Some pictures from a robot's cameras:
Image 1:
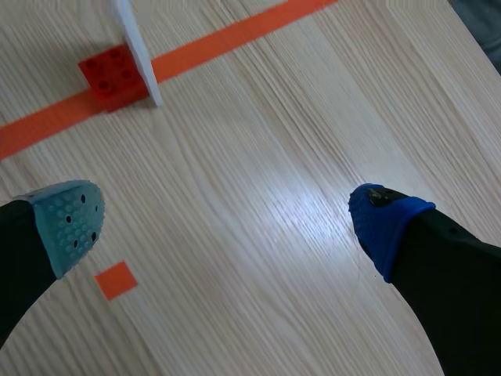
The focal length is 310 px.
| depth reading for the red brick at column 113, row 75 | 7.9 in |
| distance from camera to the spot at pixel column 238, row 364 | 8.1 in |
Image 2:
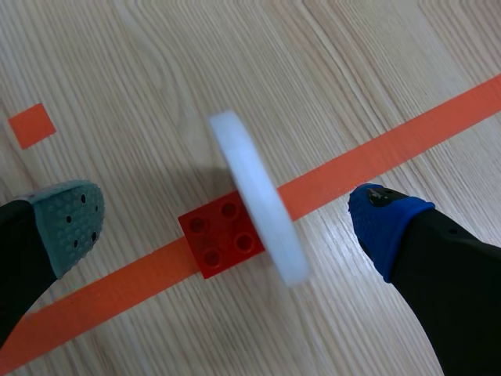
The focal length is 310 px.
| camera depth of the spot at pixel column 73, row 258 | 3.8 in |
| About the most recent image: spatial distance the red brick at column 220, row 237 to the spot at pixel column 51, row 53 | 5.8 in |
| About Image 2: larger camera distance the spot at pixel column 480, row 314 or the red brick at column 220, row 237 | the red brick at column 220, row 237 |
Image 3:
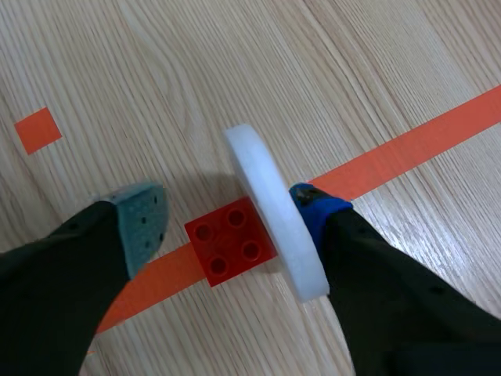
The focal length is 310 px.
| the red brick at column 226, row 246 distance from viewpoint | 5.6 in |
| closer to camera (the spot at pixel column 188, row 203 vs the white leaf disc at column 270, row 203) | the white leaf disc at column 270, row 203 |
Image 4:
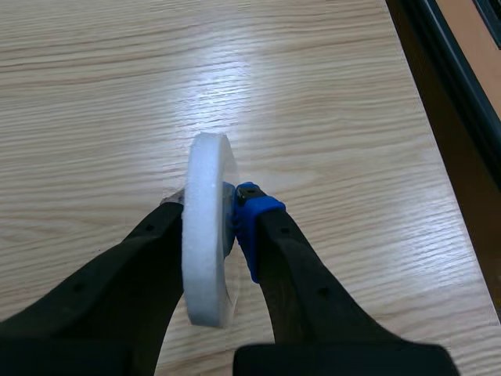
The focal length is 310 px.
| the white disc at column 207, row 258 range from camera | 3.1 in |
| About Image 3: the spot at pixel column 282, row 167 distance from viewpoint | 6.8 in |
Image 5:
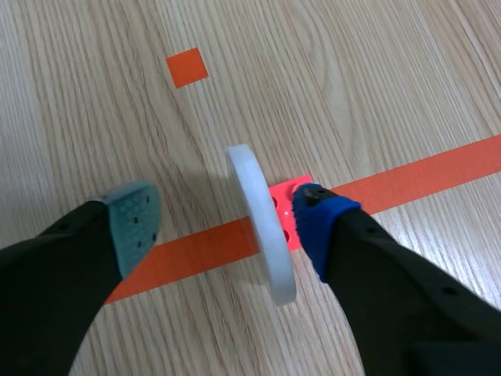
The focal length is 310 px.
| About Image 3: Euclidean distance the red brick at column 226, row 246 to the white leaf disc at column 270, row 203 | 2.6 in |
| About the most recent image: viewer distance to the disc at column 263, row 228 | 3.6 in |
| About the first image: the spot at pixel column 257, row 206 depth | 9.0 in |
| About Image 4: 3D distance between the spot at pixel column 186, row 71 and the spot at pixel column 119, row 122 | 2.1 in |
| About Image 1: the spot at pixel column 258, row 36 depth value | 10.0 in |
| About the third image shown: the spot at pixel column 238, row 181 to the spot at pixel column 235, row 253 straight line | 1.7 in |
